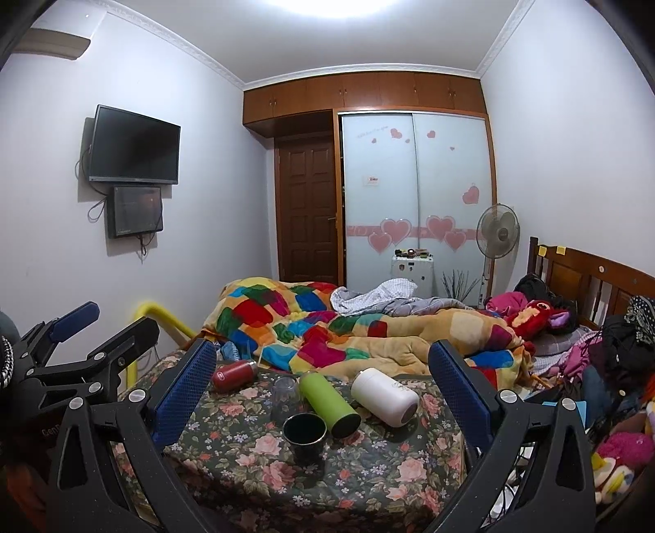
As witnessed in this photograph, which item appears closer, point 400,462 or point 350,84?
point 400,462

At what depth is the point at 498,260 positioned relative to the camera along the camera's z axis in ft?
6.315

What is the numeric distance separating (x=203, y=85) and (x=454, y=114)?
7.577 ft

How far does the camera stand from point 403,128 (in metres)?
2.013

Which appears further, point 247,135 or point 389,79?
point 247,135

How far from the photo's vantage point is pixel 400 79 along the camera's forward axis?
1.858m

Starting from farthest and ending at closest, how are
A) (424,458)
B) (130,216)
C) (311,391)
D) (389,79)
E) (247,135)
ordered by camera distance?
(247,135)
(389,79)
(130,216)
(311,391)
(424,458)

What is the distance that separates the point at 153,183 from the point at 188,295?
0.869m

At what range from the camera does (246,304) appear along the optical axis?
3.523 feet

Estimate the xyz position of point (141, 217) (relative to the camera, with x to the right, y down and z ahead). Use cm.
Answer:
(-104.2, -31.5, 119.3)

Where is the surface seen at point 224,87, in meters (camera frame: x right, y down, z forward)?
(-0.936, -1.804, 1.876)

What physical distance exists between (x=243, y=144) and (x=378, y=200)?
1.548m

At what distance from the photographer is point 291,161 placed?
2.941m

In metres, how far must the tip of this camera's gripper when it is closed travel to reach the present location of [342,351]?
0.804

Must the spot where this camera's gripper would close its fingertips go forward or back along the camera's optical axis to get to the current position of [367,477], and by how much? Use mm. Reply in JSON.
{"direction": "forward", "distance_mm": 186}

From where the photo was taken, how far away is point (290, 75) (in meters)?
2.062

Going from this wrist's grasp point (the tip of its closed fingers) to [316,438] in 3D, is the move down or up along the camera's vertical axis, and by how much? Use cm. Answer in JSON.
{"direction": "down", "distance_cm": 25.2}

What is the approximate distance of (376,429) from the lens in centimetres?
42.2

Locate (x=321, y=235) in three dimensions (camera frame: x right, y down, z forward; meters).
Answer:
(0.030, -0.423, 3.020)

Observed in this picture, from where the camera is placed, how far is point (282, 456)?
37.2 centimetres

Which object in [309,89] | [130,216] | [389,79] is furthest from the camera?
[309,89]

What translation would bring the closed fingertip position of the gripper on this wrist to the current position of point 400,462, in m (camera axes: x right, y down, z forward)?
(0.143, 0.299, 0.206)

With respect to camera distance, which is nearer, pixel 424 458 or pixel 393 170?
pixel 424 458

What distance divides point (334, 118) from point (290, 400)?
94.48 inches

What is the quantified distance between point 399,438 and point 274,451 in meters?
0.238

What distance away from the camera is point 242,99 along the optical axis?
223.9 centimetres

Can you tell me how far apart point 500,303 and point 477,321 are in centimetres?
67.2
